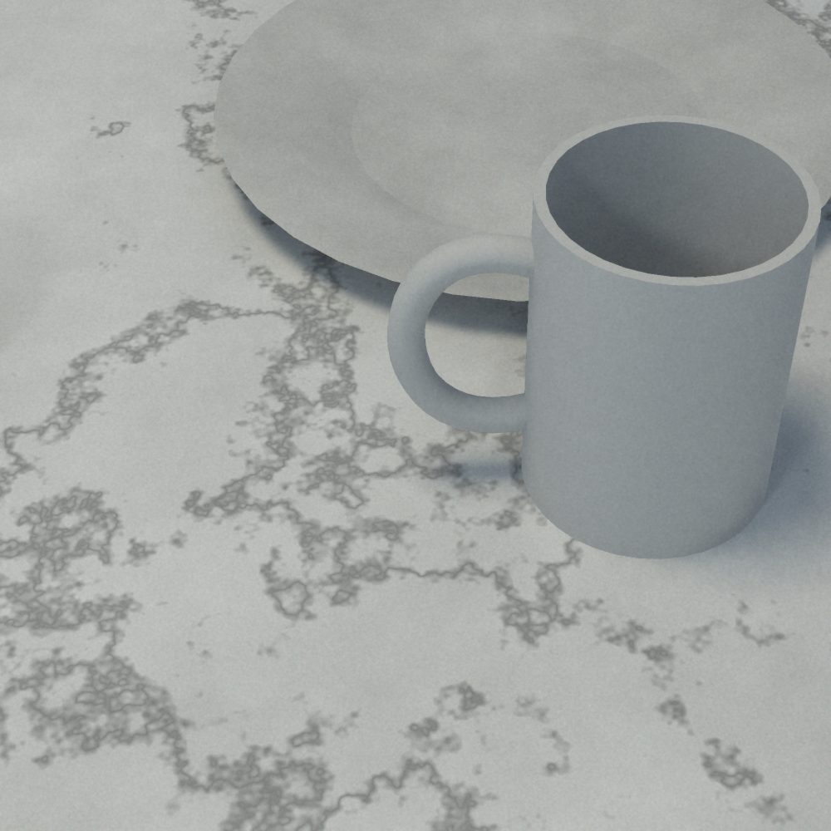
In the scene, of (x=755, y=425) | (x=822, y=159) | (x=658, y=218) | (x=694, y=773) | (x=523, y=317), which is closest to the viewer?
(x=694, y=773)

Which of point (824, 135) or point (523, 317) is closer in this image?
point (523, 317)

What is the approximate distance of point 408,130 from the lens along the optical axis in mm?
573

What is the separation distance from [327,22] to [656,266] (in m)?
0.220

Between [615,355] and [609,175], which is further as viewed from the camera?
[609,175]

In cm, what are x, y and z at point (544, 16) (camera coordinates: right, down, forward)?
(5.0, -15.4, 62.3)

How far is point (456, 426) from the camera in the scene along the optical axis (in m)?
0.438

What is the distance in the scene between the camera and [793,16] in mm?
633

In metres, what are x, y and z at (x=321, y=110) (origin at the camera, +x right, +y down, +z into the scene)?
(-0.034, -0.109, 0.576)

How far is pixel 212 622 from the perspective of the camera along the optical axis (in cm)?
41.9

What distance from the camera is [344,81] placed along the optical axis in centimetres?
59.1

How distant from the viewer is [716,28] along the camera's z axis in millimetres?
605

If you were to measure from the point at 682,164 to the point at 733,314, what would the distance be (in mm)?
64

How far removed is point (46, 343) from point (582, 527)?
0.590 feet

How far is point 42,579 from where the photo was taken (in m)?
0.430

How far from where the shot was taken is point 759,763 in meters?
0.386

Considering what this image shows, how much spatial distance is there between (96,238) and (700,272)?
207mm
